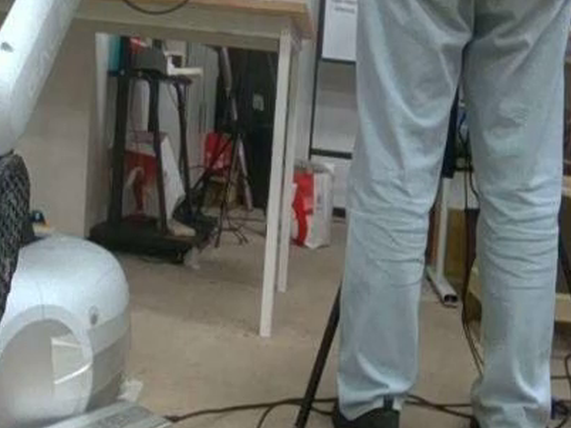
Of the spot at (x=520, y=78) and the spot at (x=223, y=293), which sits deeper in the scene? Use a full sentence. Given the spot at (x=520, y=78) and the spot at (x=223, y=293), the farther one from the lens is the spot at (x=223, y=293).
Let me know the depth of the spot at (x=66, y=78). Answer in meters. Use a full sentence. The estimated depth of the spot at (x=66, y=78) from the camera is 2.30 m.
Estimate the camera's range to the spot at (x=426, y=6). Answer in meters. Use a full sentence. From where the picture was taken, the spot at (x=426, y=6) is about 1.17 m away.
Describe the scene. Someone in light blue trousers and dark shoes stands on the right of a cluttered indoor room, with only the legs in view. A table with pale legs is on the left, near a rounded white and grey object. Behind it are a dark stand, a tripod and red and white bags, and cables run along the floor.
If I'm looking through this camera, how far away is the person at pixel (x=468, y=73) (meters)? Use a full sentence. The distance between the lens and the person at pixel (x=468, y=73) is 1.26 m.
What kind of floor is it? A plain beige-grey floor
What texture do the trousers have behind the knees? Wrinkled, with horizontal creases
